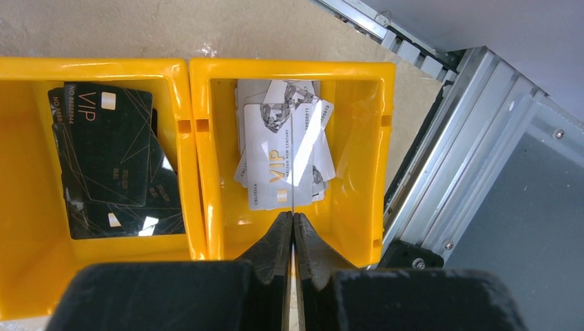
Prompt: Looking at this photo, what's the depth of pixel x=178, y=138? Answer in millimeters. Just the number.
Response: 163

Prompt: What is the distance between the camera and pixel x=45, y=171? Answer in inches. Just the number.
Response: 8.1

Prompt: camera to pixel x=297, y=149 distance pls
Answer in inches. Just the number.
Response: 9.5

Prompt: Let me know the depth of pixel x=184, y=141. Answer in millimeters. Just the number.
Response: 164

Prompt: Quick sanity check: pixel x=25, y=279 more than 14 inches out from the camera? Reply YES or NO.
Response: NO

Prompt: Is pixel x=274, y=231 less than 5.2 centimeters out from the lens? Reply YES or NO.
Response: NO

